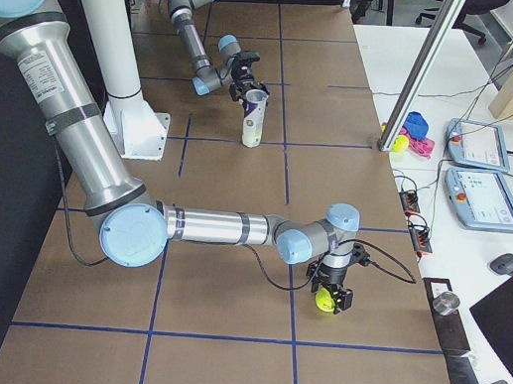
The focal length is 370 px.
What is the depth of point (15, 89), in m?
1.100
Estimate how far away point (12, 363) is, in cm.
97.6
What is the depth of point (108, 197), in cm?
62.0
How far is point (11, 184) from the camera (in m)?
1.132
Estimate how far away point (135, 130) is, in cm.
137.1
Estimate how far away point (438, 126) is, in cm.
168.4
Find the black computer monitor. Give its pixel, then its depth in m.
(508, 316), 0.881 m
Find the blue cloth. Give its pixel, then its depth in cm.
(415, 123), 167.9 cm
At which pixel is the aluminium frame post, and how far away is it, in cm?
(444, 20), 102.9 cm
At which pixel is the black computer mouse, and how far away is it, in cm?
(505, 264), 123.0 cm
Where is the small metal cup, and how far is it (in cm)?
(445, 303), 108.3 cm
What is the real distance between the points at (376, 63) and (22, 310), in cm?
204.1
